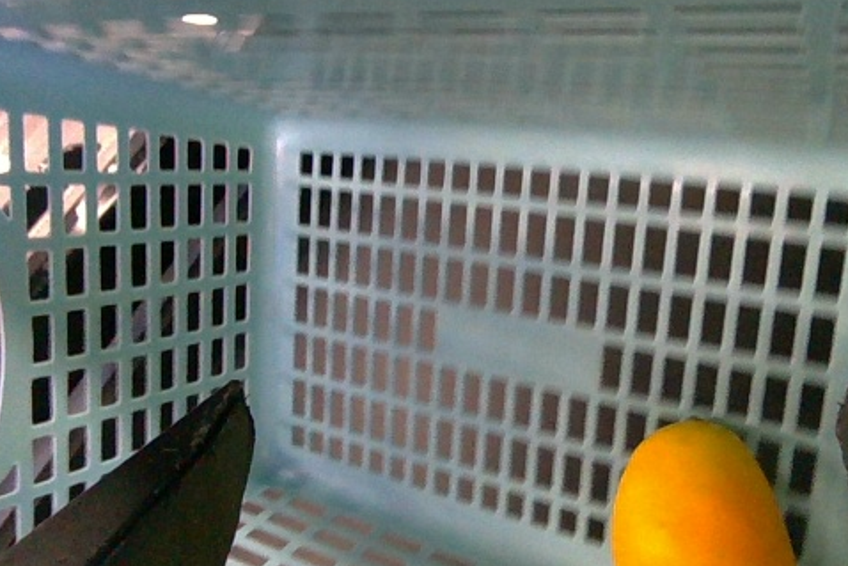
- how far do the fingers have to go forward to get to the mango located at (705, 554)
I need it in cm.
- The mango located at (705, 554): 7.7 cm.
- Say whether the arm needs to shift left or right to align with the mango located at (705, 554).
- The answer is right.
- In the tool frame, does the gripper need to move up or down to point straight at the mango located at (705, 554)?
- It's down in the gripper's frame.
